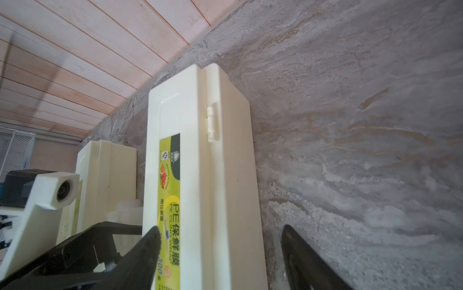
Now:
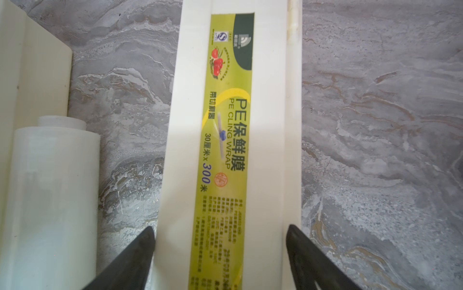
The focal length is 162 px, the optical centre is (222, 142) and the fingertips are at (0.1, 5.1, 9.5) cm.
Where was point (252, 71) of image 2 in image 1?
[180, 181]
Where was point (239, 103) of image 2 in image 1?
[174, 208]
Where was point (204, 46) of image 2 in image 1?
[157, 165]
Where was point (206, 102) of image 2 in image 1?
[158, 208]
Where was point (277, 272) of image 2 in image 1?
out of view
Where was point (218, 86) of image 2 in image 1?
[164, 194]
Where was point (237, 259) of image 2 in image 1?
out of view
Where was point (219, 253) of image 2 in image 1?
out of view
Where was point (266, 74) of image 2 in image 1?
[187, 182]
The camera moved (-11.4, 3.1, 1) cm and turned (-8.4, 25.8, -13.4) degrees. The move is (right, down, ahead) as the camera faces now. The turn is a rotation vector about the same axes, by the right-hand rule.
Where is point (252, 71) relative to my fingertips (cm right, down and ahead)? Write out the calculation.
Same point in image 1: (180, 181)
Lens distortion: small
Corrected for the turn = (180, 181) rotated by (8.4, -25.8, 13.4) degrees = (79, 140)
Disparity in x = 79 - 252 = -173 px
Pixels from centre = 79 - 222 = -143 px
Depth = (focal length × move right - pixels from centre × move ahead) / disparity = (162 × (-11.4) - (-143) × 1) / (-173) = (-1846.8 - (-143)) / (-173) = -1703.8 / (-173) = 9.8 cm
Right of the camera ≈ 1.8 cm
Down from the camera ≈ -4.0 cm
From the fingertips = (right, down, depth) - fingertips = (1.8, -4.0, 9.8) - (0.1, 5.1, 9.5) = (1.7, -9.1, 0.3) cm
Between the fingers? no
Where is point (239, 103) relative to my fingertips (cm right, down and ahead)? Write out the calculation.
Same point in image 1: (174, 208)
Lens distortion: small
Corrected for the turn = (174, 208) rotated by (8.4, -25.8, 13.4) degrees = (64, 171)
Disparity in x = 64 - 239 = -175 px
Pixels from centre = 64 - 222 = -158 px
Depth = (focal length × move right - pixels from centre × move ahead) / disparity = (162 × (-11.4) - (-158) × 1) / (-175) = (-1846.8 - (-158)) / (-175) = -1688.8 / (-175) = 9.7 cm
Right of the camera = (x - centre x) × depth / focal length = (239 - 222) × 9.7 / 162 = 1.0 cm
Down from the camera = (y - centre y) × depth / focal length = (103 - 142) × 9.7 / 162 = -2.3 cm
From the fingertips = (right, down, depth) - fingertips = (1.0, -2.3, 9.7) - (0.1, 5.1, 9.5) = (0.9, -7.4, 0.2) cm
Between the fingers? no
